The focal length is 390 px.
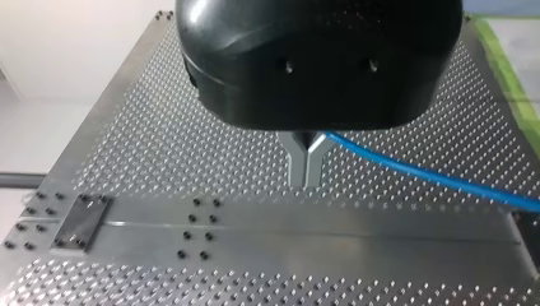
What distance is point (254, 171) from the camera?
2.027ft

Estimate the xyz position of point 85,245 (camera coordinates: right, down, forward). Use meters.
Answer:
(-0.253, 0.108, 0.522)

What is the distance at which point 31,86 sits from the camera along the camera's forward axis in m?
1.875

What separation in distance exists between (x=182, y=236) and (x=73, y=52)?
151.3cm

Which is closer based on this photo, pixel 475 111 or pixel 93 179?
pixel 93 179

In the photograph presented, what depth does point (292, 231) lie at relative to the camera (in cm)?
53.3

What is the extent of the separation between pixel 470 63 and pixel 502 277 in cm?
51.9

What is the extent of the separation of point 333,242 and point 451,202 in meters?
0.190

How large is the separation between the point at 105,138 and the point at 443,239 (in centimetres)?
57.1

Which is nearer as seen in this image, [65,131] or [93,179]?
[93,179]

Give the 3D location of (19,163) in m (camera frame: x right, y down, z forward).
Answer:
(-1.098, -0.006, 1.673)

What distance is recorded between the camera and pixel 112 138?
68.7 cm

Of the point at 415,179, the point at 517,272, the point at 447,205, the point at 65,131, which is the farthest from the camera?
the point at 65,131

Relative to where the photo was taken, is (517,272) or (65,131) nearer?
(517,272)

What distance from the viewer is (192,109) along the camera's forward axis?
743 mm

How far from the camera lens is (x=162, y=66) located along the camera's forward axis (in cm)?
85.8

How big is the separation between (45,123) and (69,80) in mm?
234

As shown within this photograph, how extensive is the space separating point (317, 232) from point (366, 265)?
0.252ft

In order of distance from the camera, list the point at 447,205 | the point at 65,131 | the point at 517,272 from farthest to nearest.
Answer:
the point at 65,131 > the point at 447,205 > the point at 517,272

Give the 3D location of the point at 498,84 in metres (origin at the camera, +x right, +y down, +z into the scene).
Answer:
(0.443, -0.159, 0.767)

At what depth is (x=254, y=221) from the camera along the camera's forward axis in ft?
1.795

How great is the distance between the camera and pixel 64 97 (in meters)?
1.897

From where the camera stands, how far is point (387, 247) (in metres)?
0.510
